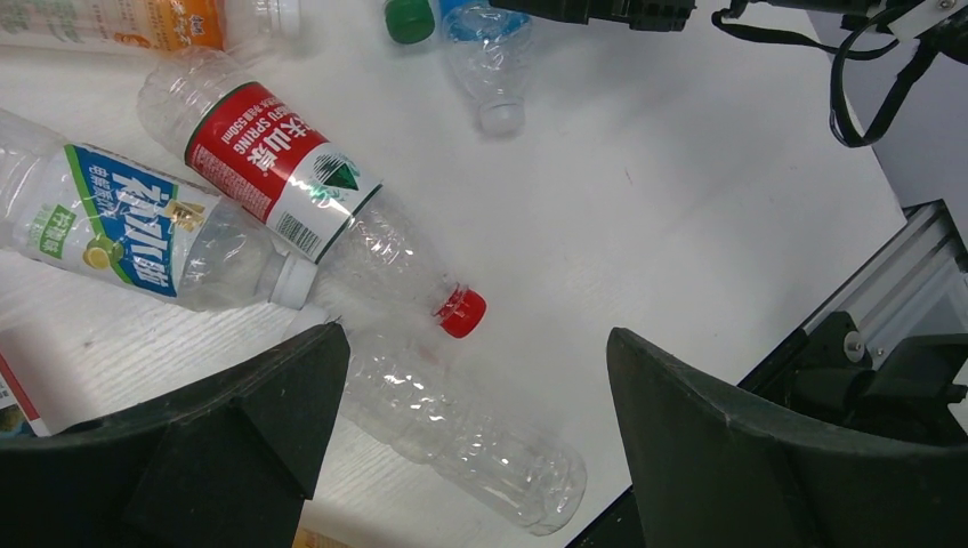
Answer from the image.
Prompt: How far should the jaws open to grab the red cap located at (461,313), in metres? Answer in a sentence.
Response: The red cap located at (461,313) is approximately 0.032 metres in width.

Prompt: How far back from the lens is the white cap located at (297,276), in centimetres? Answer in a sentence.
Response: The white cap located at (297,276) is at a depth of 28.3 centimetres.

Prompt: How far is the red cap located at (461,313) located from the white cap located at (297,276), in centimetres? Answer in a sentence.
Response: The direct distance between the red cap located at (461,313) and the white cap located at (297,276) works out to 10.1 centimetres.

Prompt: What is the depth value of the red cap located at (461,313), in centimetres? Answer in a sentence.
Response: The z-distance from the camera to the red cap located at (461,313) is 31.8 centimetres.

